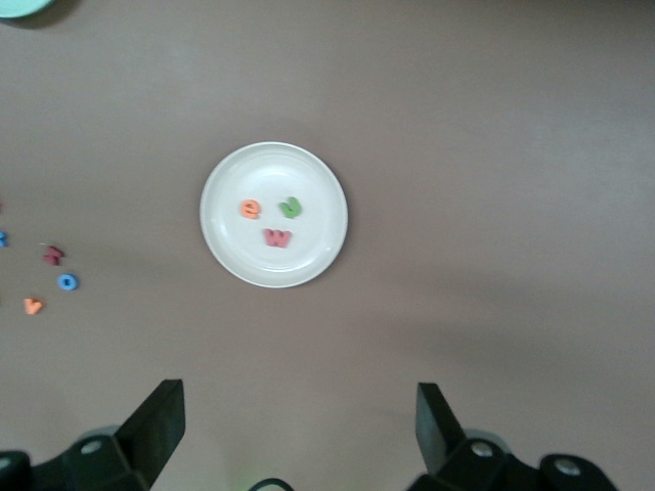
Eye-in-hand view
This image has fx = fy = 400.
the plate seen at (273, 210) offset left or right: left 0.06 m
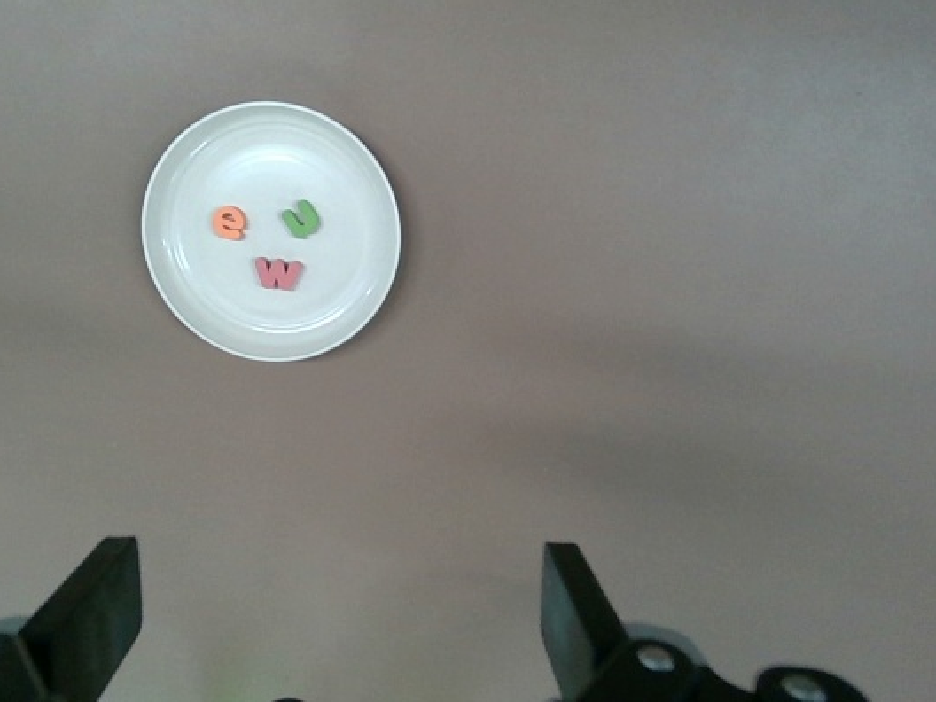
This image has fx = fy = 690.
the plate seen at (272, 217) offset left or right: left 0.08 m
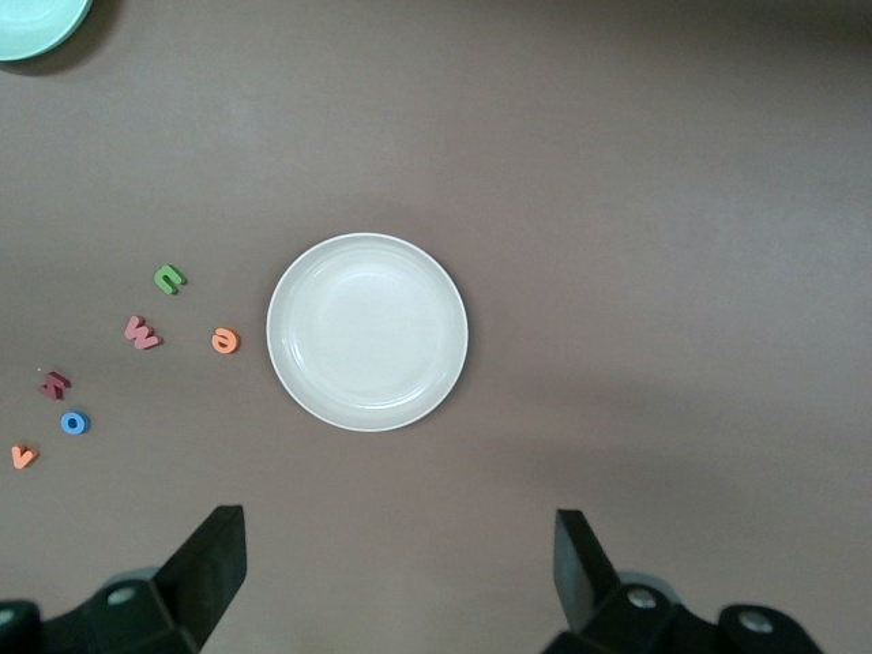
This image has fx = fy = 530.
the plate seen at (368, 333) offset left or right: left 0.06 m
